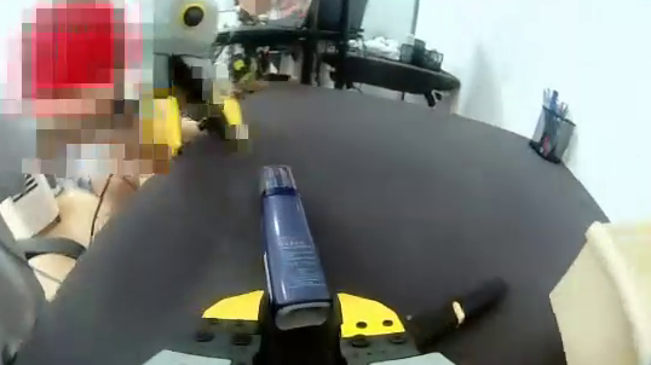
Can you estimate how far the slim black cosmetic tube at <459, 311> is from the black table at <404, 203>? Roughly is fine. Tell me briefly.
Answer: Straight line: 11 cm.
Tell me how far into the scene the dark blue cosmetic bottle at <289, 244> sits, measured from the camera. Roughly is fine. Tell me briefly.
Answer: The camera is 13 cm from the dark blue cosmetic bottle at <289, 244>.
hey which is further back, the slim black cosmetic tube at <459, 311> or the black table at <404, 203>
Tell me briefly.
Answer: The farther one is the black table.
